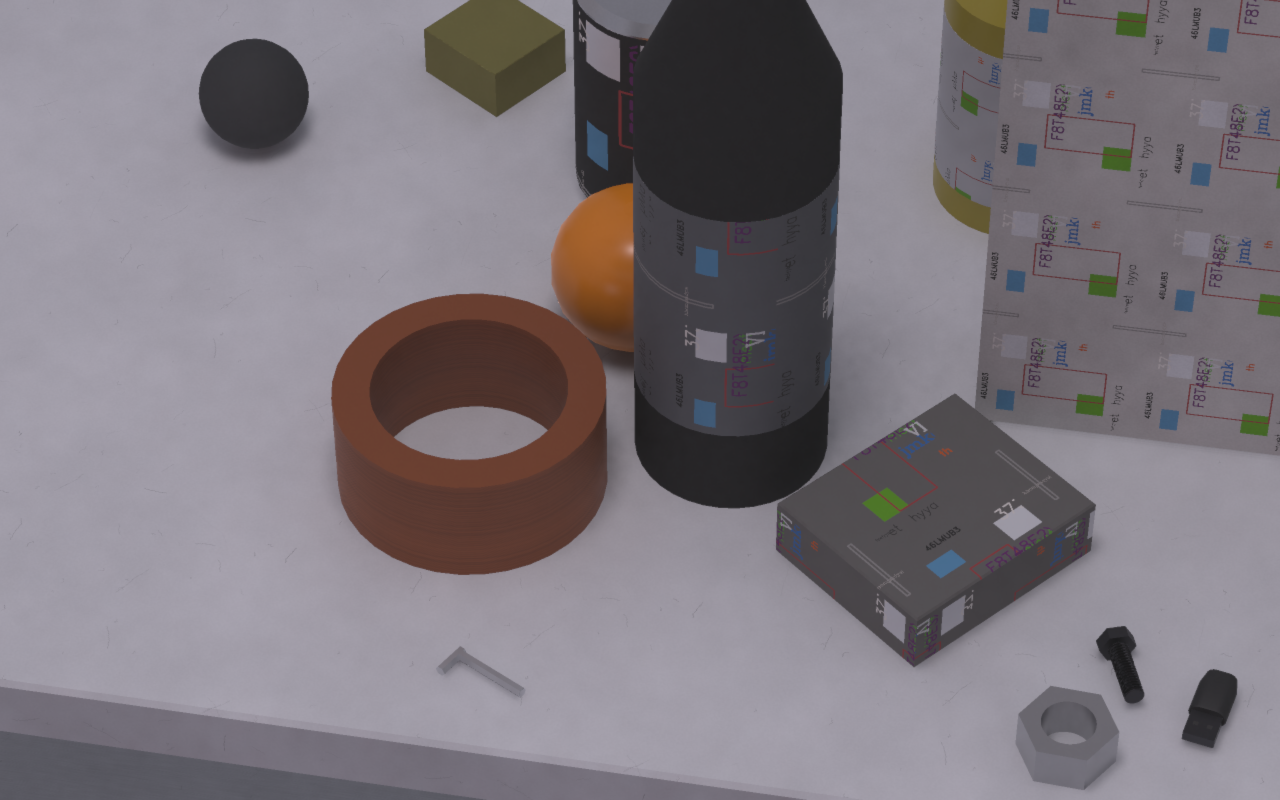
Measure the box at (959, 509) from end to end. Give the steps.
True span ≈ 9.7 cm
Opposite edges: (830, 595), (1037, 458)
Span in the image = sqrt((1037 - 830)^2 + (595 - 458)^2) = 248 px
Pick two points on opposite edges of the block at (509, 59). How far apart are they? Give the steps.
True span ≈ 5.2 cm
Opposite edges: (444, 17), (546, 83)
Span in the image = sqrt((546 - 444)^2 + (83 - 17)^2) = 121 px
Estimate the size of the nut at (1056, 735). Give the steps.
True span ≈ 3.6 cm
Opposite edges: (1017, 729), (1117, 746)
Span in the image = sqrt((1117 - 1017)^2 + (746 - 729)^2) = 101 px
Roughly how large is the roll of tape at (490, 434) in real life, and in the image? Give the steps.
True span ≈ 10.3 cm
Opposite edges: (334, 434), (606, 434)
Span in the image = 606 - 334 = 272 px
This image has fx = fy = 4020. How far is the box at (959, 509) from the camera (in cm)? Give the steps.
Depth = focal length * true span / span in the image = 4020 * 9.7 / 248 = 157.2 cm
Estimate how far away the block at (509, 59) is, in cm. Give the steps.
Depth = focal length * true span / span in the image = 4020 * 5.2 / 121 = 172.8 cm
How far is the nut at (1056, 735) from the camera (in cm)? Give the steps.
Depth = focal length * true span / span in the image = 4020 * 3.6 / 101 = 143.3 cm
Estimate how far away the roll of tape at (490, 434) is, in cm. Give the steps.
Depth = focal length * true span / span in the image = 4020 * 10.3 / 272 = 152.2 cm
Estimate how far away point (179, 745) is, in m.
1.497
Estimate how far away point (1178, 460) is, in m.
1.570
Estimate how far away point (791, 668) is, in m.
1.495
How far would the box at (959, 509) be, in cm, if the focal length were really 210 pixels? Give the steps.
Depth = focal length * true span / span in the image = 210 * 9.7 / 248 = 8.2 cm
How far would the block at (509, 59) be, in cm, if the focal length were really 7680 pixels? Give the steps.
Depth = focal length * true span / span in the image = 7680 * 5.2 / 121 = 330.0 cm
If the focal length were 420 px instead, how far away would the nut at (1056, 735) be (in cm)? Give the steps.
Depth = focal length * true span / span in the image = 420 * 3.6 / 101 = 15.0 cm
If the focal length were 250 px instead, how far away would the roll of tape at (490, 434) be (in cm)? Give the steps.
Depth = focal length * true span / span in the image = 250 * 10.3 / 272 = 9.5 cm
